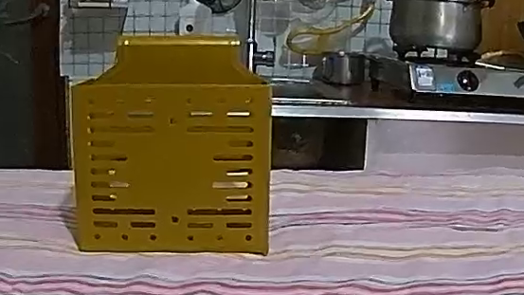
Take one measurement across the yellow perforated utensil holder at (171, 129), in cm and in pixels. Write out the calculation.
Real size ≈ 14.9 cm
Edge pixels: (73, 142), (269, 145)
Size in the image = √((269 - 73)² + (145 - 142)²) = 196 px
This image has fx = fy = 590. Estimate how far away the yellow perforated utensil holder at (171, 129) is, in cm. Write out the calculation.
Depth = focal length · real size / size in the image = 590 · 14.9 / 196 = 44.9 cm
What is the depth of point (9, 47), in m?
1.66
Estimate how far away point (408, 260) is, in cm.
43.5
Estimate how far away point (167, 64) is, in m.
0.49
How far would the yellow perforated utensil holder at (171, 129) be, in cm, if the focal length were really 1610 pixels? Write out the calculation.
Depth = focal length · real size / size in the image = 1610 · 14.9 / 196 = 122.4 cm
